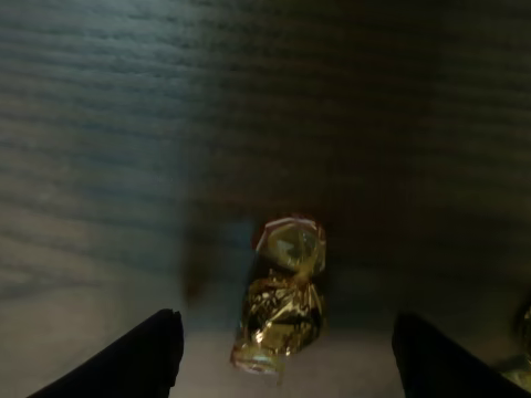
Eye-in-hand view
How broad is the gold-wrapped candy at (283,321) (centimeters)? Digits only.
2.0

